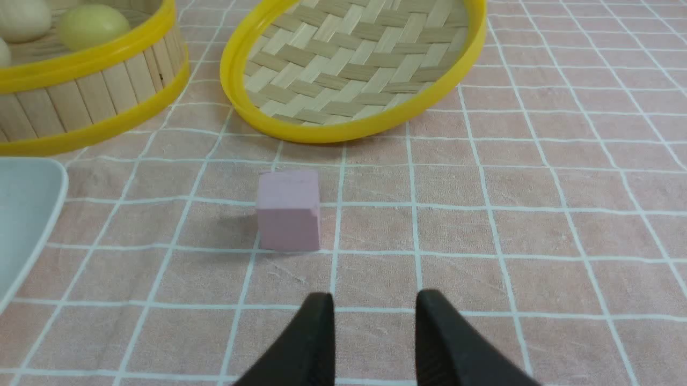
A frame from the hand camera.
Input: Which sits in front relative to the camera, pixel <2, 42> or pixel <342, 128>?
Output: Pixel <342, 128>.
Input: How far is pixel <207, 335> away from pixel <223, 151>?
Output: 15.6 cm.
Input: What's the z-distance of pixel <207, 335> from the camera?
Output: 24.8 cm.
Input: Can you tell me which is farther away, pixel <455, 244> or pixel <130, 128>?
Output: Pixel <130, 128>.
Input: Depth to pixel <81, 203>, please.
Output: 32.3 cm.
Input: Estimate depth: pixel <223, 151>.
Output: 36.1 cm.
